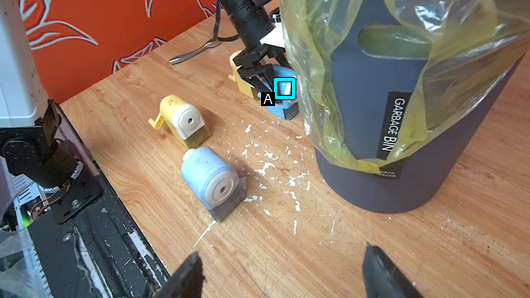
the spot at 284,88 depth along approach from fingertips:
0.34 m
